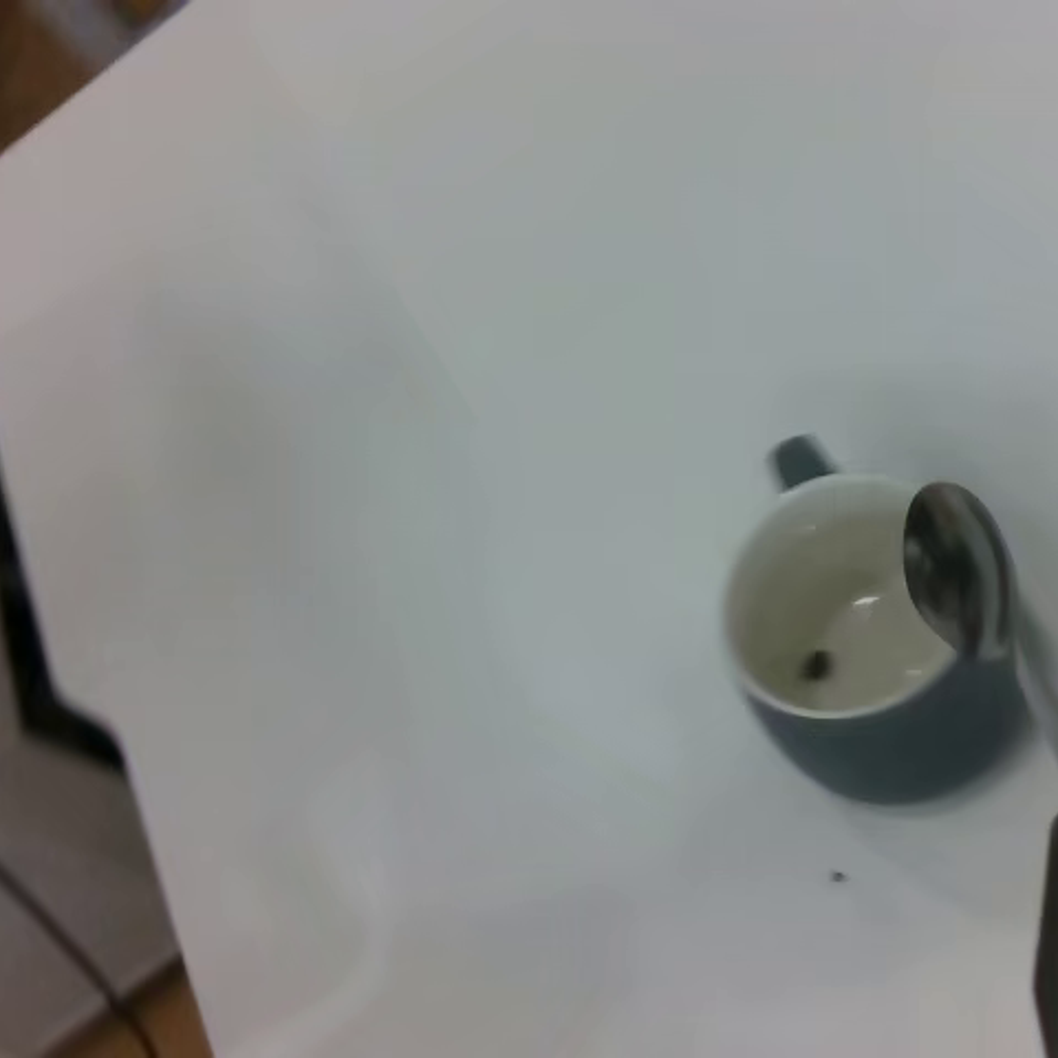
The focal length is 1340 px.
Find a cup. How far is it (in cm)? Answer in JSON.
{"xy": [891, 717], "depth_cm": 37.4}
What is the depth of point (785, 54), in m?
0.610
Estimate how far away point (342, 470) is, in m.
0.622
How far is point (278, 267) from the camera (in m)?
0.698
